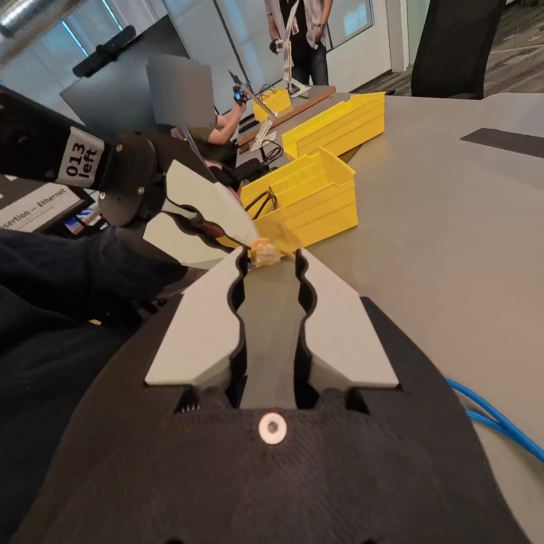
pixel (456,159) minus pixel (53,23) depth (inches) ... -111.1
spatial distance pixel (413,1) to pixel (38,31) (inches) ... 216.2
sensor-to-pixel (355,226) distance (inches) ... 17.0
